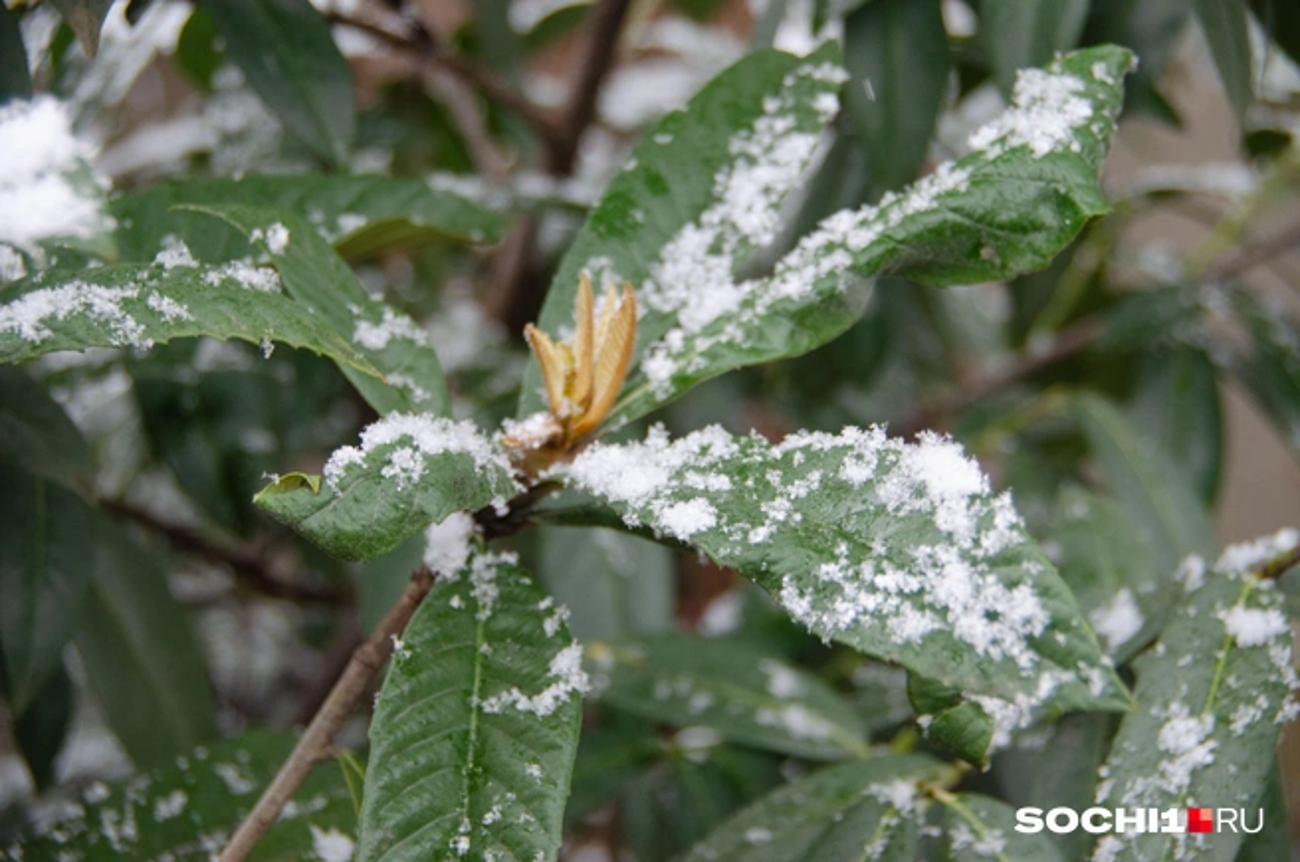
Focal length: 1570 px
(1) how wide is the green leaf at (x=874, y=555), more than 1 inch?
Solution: yes
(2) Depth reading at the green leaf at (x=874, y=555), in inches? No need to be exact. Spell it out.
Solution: seventeen inches
